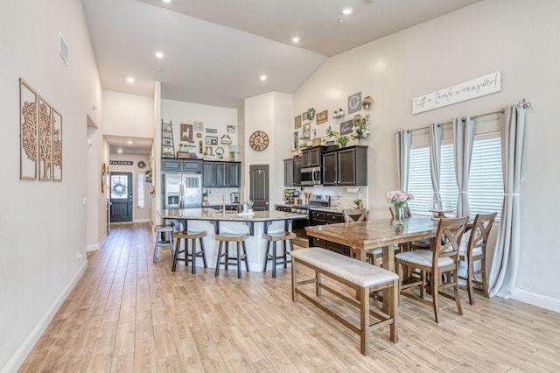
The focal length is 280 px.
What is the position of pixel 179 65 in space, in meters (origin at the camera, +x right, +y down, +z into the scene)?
(-2.24, -2.71, 6.19)

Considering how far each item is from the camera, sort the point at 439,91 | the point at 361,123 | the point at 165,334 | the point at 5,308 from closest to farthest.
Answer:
1. the point at 5,308
2. the point at 165,334
3. the point at 439,91
4. the point at 361,123

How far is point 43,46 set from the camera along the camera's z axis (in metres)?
2.76

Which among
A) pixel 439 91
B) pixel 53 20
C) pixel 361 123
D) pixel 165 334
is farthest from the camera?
pixel 361 123

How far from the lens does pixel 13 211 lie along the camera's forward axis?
2.09 m

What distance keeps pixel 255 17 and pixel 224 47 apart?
1.23 metres

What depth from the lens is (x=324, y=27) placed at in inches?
198

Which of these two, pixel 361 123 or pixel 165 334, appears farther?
pixel 361 123

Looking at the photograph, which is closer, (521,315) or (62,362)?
(62,362)

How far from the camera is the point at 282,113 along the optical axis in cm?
761

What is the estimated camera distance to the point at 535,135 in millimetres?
3211

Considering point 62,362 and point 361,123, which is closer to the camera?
point 62,362

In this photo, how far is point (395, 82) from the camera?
488cm

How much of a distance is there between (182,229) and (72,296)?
5.99ft

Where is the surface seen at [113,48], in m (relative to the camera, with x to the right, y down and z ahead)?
(-3.32, -2.74, 5.51)

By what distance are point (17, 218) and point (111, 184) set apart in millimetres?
9958

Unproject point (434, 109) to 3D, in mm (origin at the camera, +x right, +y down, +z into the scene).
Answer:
(2374, -1190, 4254)

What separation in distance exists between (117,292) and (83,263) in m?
1.41

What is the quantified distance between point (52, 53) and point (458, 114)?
5.16m

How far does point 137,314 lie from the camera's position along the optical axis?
300 centimetres

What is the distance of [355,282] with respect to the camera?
2367 mm

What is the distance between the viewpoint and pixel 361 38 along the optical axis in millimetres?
5258

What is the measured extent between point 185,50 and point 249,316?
5293mm
